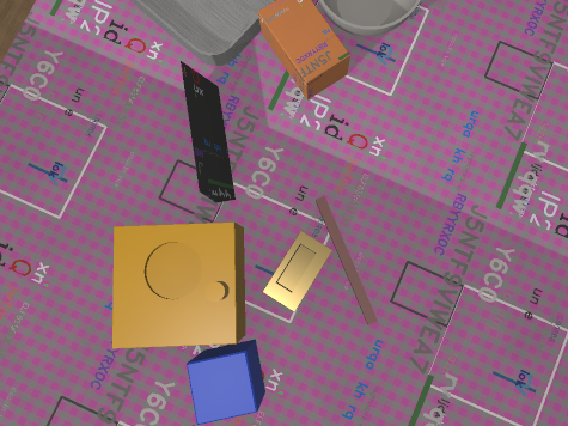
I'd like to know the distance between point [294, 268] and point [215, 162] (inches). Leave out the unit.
5
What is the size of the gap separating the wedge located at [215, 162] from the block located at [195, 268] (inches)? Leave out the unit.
1
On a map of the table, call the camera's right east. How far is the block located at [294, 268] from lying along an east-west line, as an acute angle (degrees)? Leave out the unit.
58
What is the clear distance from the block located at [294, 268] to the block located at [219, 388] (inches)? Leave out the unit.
2
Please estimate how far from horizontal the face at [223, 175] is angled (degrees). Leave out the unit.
69
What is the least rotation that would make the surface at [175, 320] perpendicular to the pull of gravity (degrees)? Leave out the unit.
0
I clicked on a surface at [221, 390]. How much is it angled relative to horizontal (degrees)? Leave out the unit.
0
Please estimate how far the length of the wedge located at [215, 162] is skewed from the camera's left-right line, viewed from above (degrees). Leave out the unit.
81
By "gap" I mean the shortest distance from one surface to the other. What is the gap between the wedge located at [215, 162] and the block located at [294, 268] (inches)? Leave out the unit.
3
